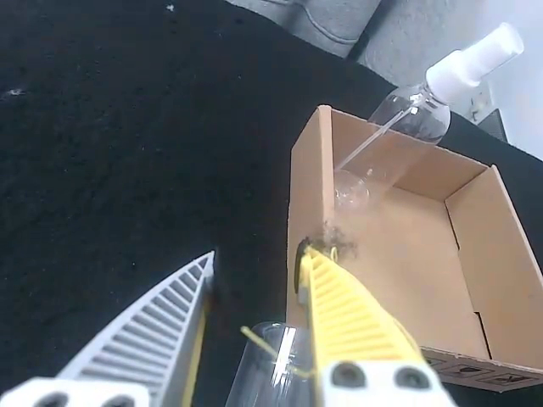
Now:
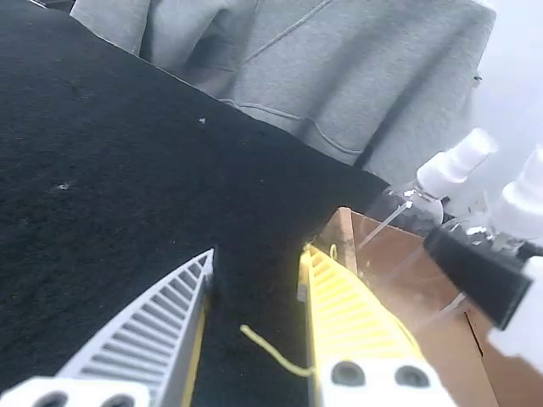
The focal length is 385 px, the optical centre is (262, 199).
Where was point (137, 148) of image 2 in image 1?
[96, 44]
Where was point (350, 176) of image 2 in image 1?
[341, 70]
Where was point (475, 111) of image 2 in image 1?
out of view
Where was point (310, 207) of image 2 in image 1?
[294, 107]
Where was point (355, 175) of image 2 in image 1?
[346, 68]
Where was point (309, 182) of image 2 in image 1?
[294, 79]
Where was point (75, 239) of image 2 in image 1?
[32, 151]
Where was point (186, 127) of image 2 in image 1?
[153, 17]
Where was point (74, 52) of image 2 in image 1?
out of view
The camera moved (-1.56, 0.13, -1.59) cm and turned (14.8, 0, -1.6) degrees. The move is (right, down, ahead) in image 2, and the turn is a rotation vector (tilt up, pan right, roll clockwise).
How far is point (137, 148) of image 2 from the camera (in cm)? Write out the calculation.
In image 1: (96, 44)
Lens distortion: small
Without the rotation = (96, 44) rotated by (-14.8, 0, 1.6) degrees = (110, 147)
Parallax in x = 110 - 137 = -27 px
Pixels from centre = 110 - 262 = -152 px
Depth = (focal length * move right - pixels from centre * move ahead) / parallax = (385 * (-1.56) - (-152) * (-1.59)) / (-27) = (-600.6 - 241.68) / (-27) = -842.28 / (-27) = 31.2 cm
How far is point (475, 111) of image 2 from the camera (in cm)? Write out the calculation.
In image 1: out of view, so can't triangulate
Depth by eye ≈ 134.8 cm
